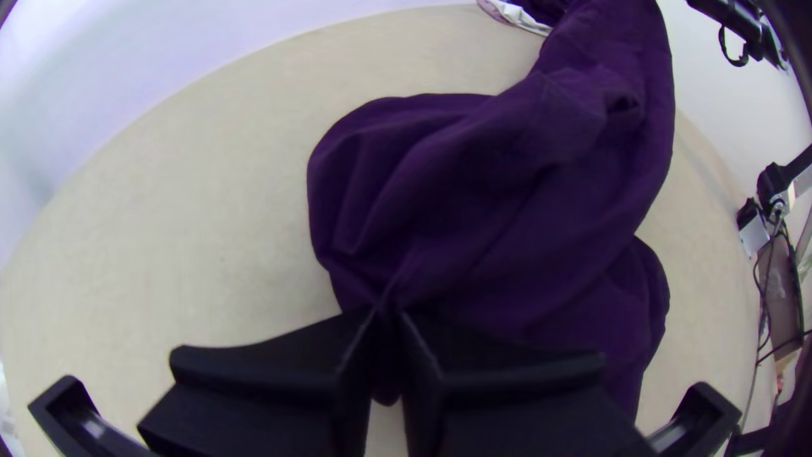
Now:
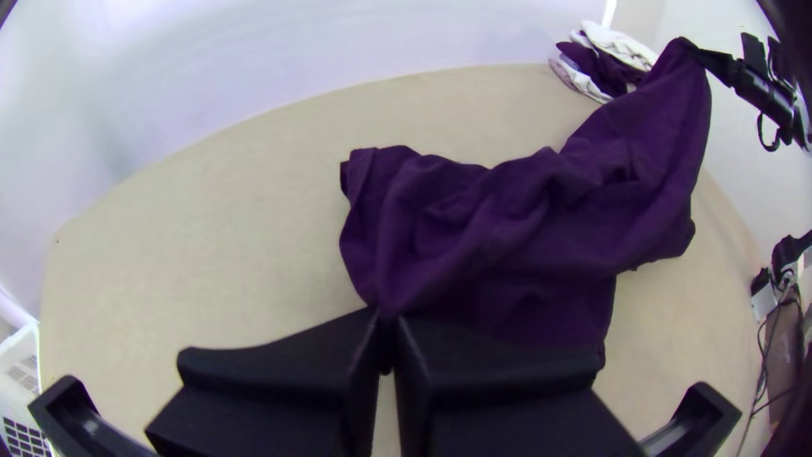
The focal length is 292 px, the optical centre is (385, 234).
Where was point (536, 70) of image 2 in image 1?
[456, 8]
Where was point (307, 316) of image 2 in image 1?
[174, 326]
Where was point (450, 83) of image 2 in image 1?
[352, 31]
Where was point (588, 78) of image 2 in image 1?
[519, 8]
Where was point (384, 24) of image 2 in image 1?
out of view
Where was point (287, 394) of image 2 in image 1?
on the gripper
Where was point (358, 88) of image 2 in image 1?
[248, 57]
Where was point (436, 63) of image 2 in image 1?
[346, 17]
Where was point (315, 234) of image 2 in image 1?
[182, 228]
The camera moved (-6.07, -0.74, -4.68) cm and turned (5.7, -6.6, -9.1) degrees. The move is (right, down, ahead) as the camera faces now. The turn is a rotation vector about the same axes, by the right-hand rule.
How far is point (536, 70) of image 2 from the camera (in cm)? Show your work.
Match in image 1: (456, 8)
Lens distortion: too large to triangulate
Depth by eye ≈ 45.8 cm
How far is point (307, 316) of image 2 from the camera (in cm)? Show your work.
Match in image 1: (174, 326)
Lens distortion: too large to triangulate
Depth by eye ≈ 18.4 cm
